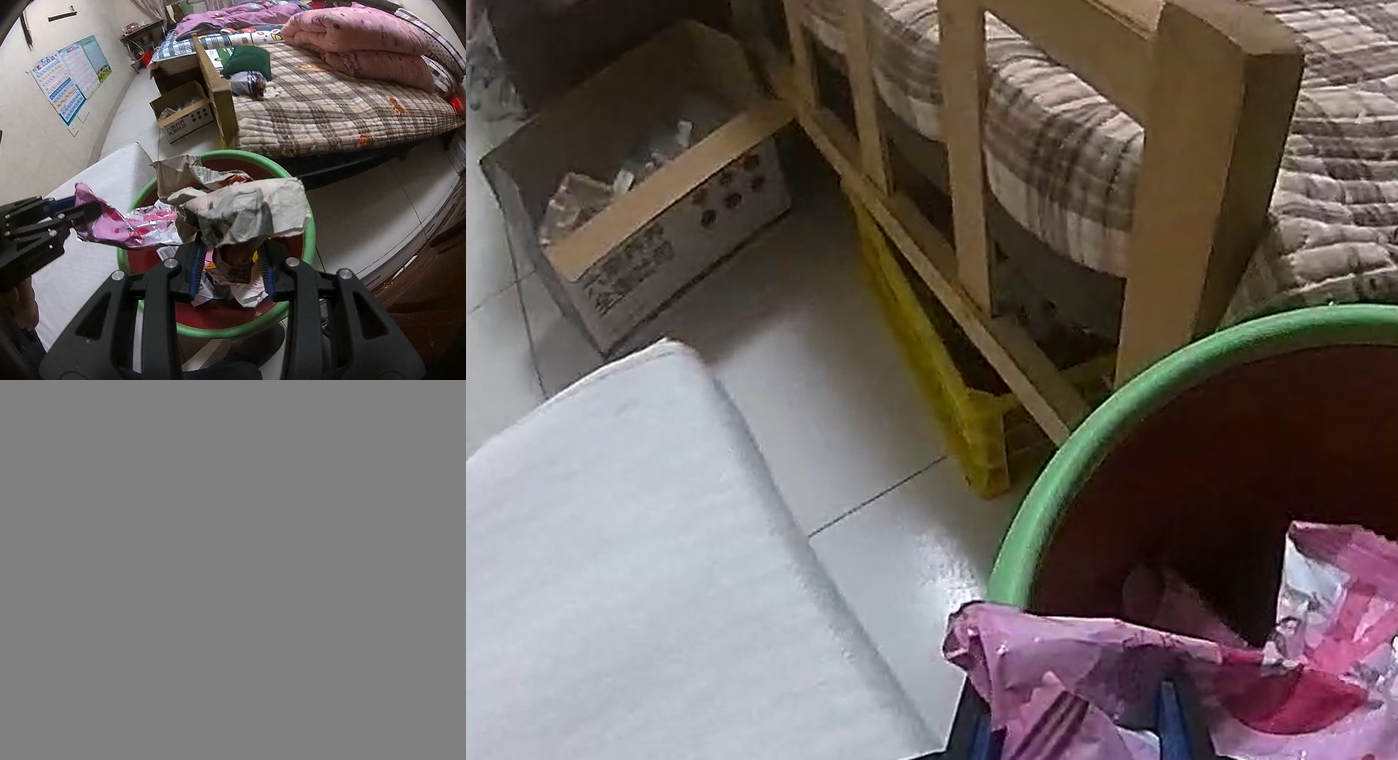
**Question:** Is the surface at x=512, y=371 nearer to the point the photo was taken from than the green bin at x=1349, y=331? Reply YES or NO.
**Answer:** NO

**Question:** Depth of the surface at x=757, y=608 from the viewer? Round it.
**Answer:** around 25 cm

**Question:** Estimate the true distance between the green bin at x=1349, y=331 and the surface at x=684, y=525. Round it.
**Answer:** around 23 cm

